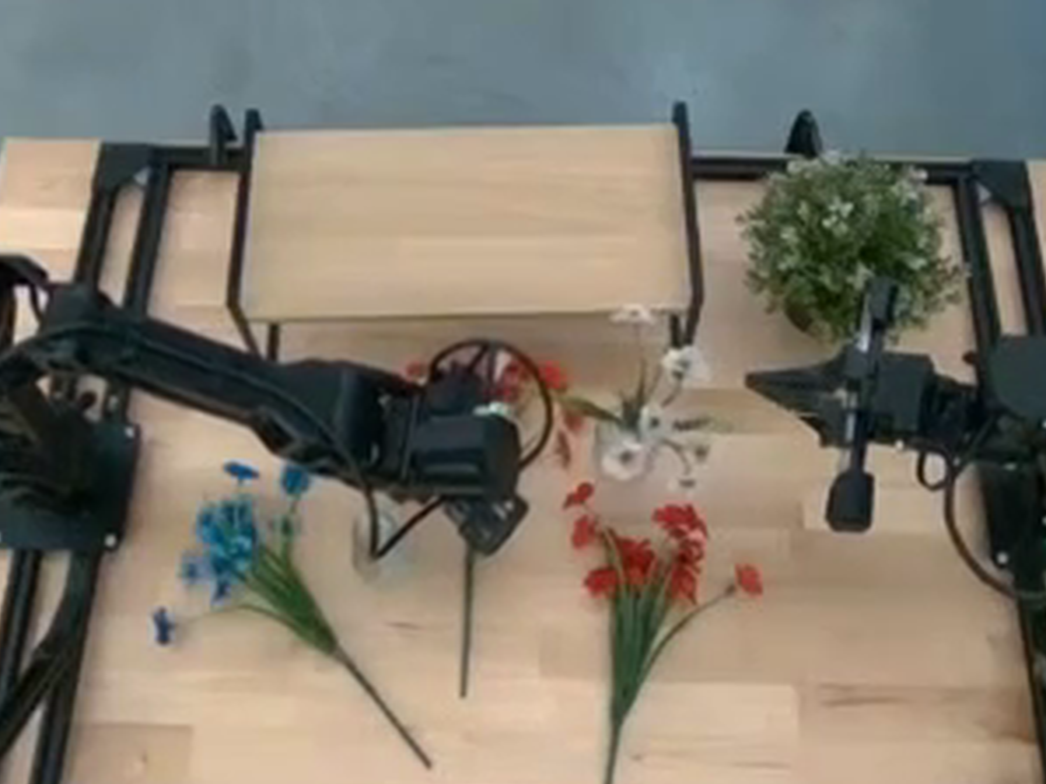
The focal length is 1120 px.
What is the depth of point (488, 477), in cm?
78.6
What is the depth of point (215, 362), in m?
0.724
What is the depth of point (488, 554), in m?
0.894
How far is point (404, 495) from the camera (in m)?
0.873
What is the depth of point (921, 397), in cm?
75.2
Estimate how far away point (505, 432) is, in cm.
81.2
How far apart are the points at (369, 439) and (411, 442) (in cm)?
3.6
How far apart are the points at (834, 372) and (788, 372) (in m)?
0.034
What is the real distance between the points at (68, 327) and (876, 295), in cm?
55.3
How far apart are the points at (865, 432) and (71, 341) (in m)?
0.547
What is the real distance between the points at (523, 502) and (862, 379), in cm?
28.0
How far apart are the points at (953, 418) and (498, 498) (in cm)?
35.0
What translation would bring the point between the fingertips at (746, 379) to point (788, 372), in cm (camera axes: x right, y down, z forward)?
2.9, -0.6, -1.2
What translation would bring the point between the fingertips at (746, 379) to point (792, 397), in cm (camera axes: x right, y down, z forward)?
3.1, 1.2, -1.7
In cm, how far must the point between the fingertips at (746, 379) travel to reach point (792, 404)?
4.0
